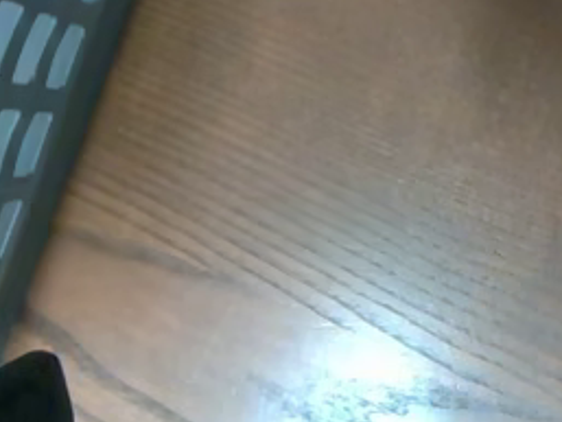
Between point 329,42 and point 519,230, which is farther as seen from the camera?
point 329,42

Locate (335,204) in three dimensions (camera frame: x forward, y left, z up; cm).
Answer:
(31.0, -2.5, 0.3)

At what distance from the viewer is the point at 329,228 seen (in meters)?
0.31

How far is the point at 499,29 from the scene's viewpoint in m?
0.29

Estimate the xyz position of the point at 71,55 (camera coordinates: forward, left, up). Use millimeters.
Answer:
(288, 80, 61)

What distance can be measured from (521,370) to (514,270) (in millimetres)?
42

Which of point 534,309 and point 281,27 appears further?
point 281,27

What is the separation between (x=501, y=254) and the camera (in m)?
0.29

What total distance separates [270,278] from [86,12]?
0.435ft

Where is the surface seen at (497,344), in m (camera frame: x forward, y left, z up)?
(0.292, -0.091, -0.056)

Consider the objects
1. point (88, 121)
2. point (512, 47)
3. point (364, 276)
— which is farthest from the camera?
point (88, 121)

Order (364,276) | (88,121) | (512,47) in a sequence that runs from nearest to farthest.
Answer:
(512,47) → (364,276) → (88,121)

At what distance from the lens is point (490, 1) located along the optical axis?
0.940 ft

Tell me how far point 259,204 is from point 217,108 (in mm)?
47

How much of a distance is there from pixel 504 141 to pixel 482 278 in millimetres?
59

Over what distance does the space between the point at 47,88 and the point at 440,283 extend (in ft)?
0.57

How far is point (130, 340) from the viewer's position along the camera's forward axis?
0.34m

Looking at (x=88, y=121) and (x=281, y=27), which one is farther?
(x=88, y=121)

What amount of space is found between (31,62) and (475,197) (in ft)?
0.58

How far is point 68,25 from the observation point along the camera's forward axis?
0.28 meters

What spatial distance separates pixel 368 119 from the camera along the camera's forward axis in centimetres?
30.4

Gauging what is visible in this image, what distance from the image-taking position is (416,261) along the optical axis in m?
0.30

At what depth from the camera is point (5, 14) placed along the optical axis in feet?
0.78
